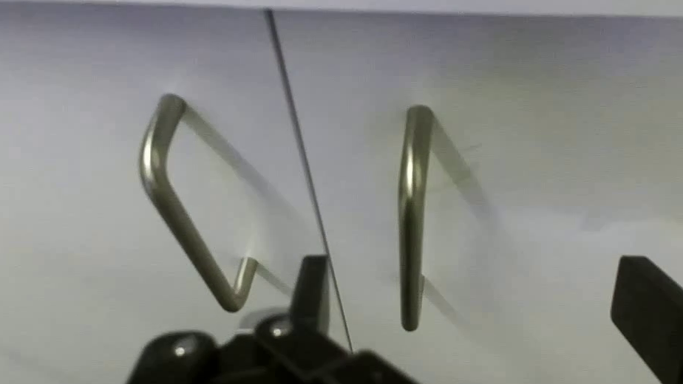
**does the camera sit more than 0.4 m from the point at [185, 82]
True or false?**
False

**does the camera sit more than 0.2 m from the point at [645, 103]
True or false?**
False

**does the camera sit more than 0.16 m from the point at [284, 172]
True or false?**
True

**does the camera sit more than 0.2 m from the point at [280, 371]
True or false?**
False

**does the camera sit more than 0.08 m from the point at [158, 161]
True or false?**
True

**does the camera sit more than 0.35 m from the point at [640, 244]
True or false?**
False

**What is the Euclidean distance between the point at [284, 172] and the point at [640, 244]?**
0.143 m

